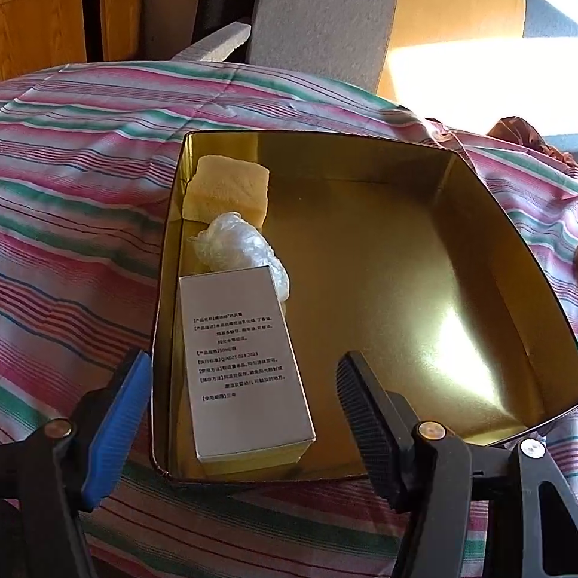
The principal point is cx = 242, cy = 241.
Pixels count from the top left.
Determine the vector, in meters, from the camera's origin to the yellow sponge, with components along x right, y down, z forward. (-0.009, -0.049, 0.278)
